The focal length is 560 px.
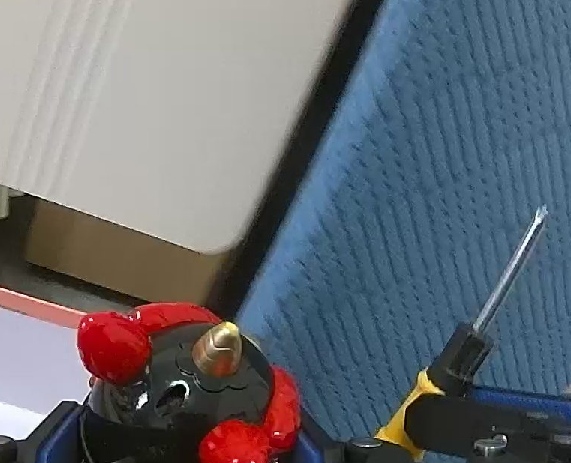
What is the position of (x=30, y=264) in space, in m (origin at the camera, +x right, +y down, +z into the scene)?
(-0.532, 0.064, 1.102)

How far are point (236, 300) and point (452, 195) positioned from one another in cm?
17.2

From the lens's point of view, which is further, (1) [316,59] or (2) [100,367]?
(1) [316,59]

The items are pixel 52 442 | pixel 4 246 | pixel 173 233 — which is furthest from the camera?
pixel 4 246

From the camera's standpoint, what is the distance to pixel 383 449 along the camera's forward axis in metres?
0.103

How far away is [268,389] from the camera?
0.421 feet

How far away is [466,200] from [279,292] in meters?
0.147

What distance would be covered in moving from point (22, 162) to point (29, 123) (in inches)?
1.14

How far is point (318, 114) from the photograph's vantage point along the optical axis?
367 mm

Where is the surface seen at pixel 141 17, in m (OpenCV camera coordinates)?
(-0.085, -0.136, 0.330)

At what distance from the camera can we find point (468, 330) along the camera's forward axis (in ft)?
0.629

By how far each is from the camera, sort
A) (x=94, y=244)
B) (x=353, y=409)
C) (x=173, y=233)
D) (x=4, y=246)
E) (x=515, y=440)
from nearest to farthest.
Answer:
(x=515, y=440)
(x=173, y=233)
(x=353, y=409)
(x=4, y=246)
(x=94, y=244)

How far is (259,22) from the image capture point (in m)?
0.343

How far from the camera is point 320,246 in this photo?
0.362 metres

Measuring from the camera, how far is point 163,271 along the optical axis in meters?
1.145

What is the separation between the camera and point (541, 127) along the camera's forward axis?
14.83 inches

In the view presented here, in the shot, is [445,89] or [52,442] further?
[445,89]

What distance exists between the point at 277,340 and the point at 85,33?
243 mm

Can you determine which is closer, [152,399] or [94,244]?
[152,399]

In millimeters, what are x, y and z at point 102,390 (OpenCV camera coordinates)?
(-42, 37, 122)

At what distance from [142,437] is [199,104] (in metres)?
0.275

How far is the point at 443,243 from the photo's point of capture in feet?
1.304

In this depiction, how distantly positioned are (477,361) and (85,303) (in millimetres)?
1056
